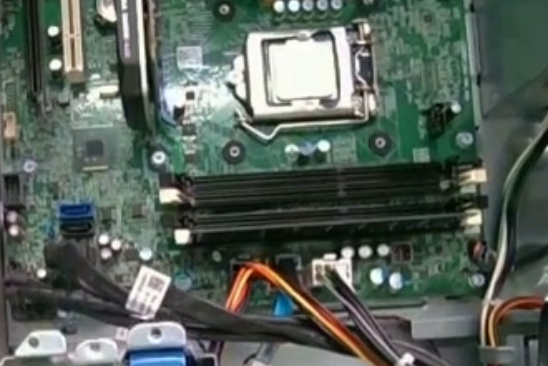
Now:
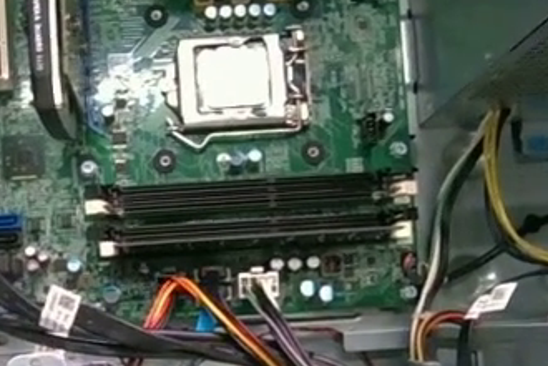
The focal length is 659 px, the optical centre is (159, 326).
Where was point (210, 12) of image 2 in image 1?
[278, 6]
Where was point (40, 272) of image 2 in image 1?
[112, 260]
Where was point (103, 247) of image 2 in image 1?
[178, 234]
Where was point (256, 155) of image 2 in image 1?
[324, 146]
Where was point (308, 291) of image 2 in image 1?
[377, 279]
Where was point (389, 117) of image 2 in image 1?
[456, 108]
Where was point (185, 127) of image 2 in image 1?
[254, 118]
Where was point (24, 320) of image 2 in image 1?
[108, 303]
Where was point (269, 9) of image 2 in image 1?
[336, 2]
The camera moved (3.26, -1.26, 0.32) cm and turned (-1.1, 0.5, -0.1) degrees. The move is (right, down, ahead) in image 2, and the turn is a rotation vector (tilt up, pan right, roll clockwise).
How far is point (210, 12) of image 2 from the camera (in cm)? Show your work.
Match in image 1: (278, 6)
Lens distortion: small
With the camera's turn undone = (278, 6) rotated by (1.1, -0.5, 0.1) degrees = (274, -9)
Disparity in x = 274 - 210 = 64 px
Pixels from centre = 274 - 159 = 115 px
Depth = (focal length * move right - pixels from centre * move ahead) / disparity = (659 * 3.26 - 115 * 0.32) / 64 = (2148.34 - 36.8) / 64 = 2111.54 / 64 = 33.0 cm
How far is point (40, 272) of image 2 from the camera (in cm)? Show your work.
Match in image 1: (112, 260)
Lens distortion: small
With the camera's turn undone = (112, 260) rotated by (1.1, -0.5, 0.1) degrees = (106, 247)
Disparity in x = 106 - 40 = 66 px
Pixels from centre = 106 - 159 = -53 px
Depth = (focal length * move right - pixels from centre * move ahead) / disparity = (659 * 3.26 - (-53) * 0.32) / 66 = (2148.34 - (-16.96)) / 66 = 2165.3 / 66 = 32.8 cm
